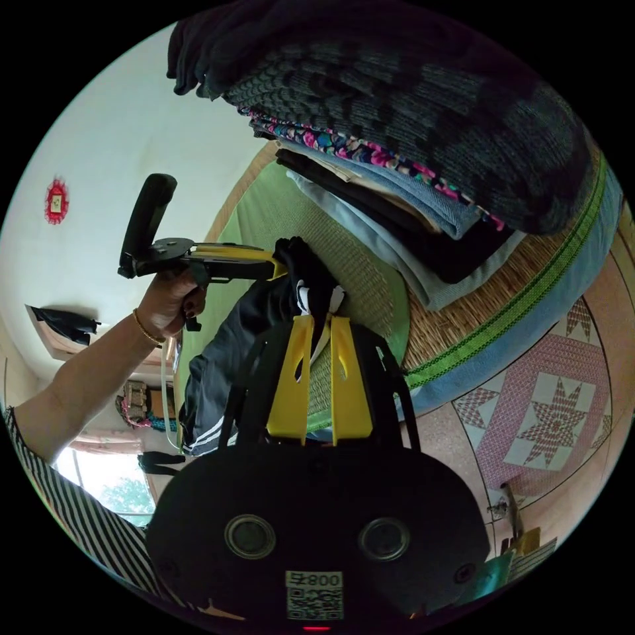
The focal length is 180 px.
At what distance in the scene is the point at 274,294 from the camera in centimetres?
24.5

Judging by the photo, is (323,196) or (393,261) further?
(323,196)

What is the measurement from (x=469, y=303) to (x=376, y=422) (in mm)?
116

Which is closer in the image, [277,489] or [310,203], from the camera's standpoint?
[277,489]

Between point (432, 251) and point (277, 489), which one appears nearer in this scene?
point (277, 489)

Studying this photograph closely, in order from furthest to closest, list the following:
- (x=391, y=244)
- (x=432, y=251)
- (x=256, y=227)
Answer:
(x=256, y=227) > (x=391, y=244) > (x=432, y=251)

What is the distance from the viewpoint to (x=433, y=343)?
0.417 ft

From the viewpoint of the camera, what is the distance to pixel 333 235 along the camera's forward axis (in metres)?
0.21

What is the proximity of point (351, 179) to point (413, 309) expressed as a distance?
0.13 meters

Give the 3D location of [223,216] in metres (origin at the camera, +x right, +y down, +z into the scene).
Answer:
(-0.387, -0.438, 0.619)

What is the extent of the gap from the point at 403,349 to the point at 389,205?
0.11 m

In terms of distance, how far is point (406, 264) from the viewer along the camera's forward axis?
0.14 meters

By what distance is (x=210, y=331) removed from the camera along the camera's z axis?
19.04 inches

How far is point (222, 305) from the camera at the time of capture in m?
0.43

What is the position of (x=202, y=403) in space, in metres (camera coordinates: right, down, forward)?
(-0.347, 0.235, 0.458)

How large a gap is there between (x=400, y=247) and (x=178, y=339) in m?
1.13

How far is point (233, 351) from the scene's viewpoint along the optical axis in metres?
0.33

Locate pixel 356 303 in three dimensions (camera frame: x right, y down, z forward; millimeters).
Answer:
(37, -21, 179)

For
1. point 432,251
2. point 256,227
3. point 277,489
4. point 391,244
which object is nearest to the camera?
point 277,489

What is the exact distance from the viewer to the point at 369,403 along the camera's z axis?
6.9cm

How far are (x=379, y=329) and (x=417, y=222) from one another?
92mm

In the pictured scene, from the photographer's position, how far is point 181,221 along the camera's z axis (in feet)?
2.11

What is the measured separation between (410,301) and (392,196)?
86 mm
